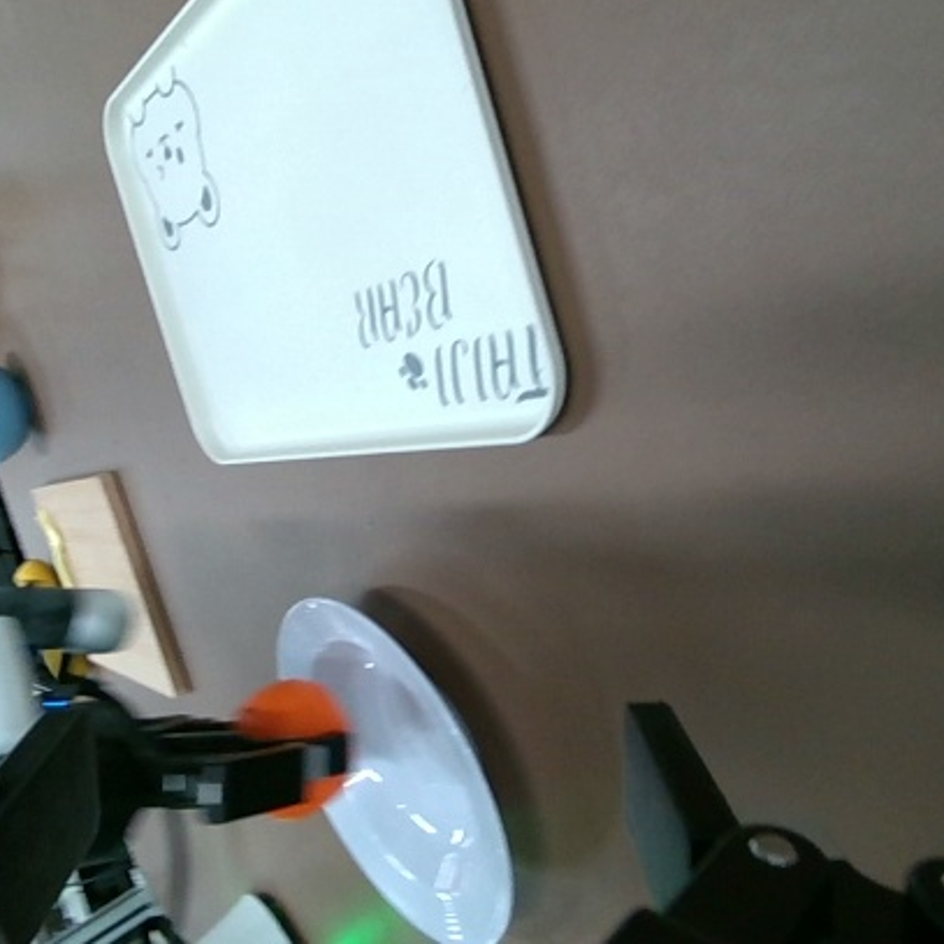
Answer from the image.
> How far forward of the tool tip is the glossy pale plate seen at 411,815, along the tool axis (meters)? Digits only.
0.368
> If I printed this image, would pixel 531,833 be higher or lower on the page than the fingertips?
lower
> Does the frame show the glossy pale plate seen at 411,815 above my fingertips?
no
